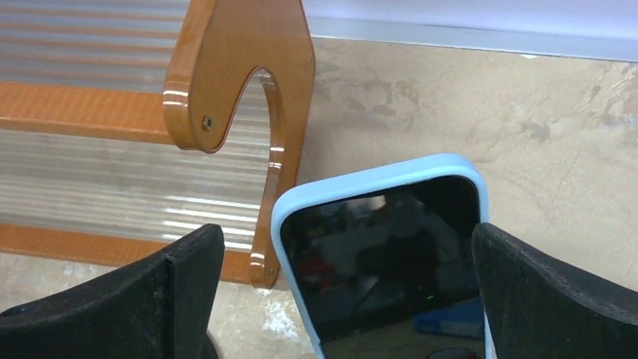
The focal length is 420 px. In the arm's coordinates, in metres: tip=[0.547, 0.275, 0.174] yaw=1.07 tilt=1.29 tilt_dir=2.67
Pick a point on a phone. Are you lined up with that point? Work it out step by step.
Phone: pixel (389, 279)
Spot straight below the gripper: (347, 231)
Error right in the picture ≈ 0.014 m
Error up in the picture ≈ -0.014 m
Picture right, in the arm's axes = (cos(yaw), sin(yaw)) = (cos(1.07), sin(1.07)) = (0.480, 0.877)
Picture up, in the arm's axes = (-sin(yaw), cos(yaw)) = (-0.877, 0.480)
Move = error right × picture right + error up × picture up = 0.014 × (0.480, 0.877) + (-0.014) × (-0.877, 0.480) = (0.019, 0.006) m
Goal = tip + move = (0.547, 0.275) + (0.019, 0.006) = (0.566, 0.281) m
Distance to move = √(0.019² + 0.006²) = 0.01992 m
Lined up (within 0.02 m)? 0.01992 < 0.02, so yes
